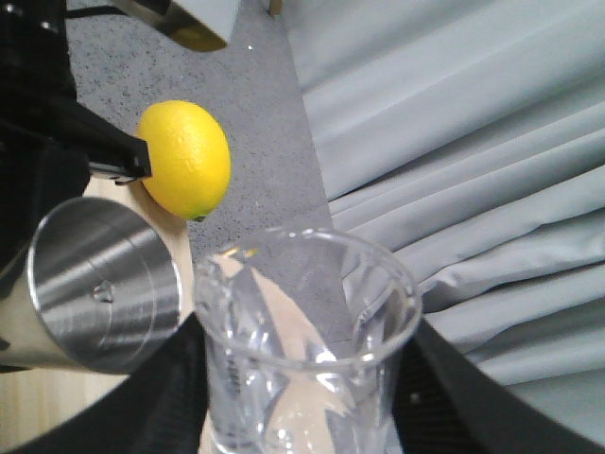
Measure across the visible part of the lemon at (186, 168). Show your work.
Actual size ≈ 8.2 cm
Edge pixels: (177, 100), (193, 218)
Size in pixels = √((193 - 177)² + (218 - 100)²) = 119 px
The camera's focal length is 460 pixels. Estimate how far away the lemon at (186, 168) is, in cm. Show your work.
Depth = focal length · actual size / size in pixels = 460 · 8.2 / 119 = 31.7 cm
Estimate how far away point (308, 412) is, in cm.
9.4
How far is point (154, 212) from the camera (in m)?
0.336
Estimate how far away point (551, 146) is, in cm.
53.9
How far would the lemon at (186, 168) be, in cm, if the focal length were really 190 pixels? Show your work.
Depth = focal length · actual size / size in pixels = 190 · 8.2 / 119 = 13.1 cm
